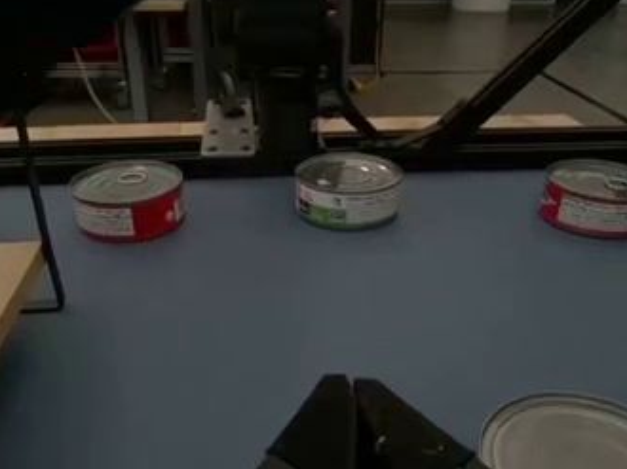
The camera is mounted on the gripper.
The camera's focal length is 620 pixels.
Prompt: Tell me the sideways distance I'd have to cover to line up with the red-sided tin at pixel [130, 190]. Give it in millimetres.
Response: That's 140 millimetres left.

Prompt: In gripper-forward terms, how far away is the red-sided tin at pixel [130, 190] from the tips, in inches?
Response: Approx. 14.1 inches.

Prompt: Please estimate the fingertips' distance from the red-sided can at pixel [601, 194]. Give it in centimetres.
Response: That's about 41.5 centimetres.

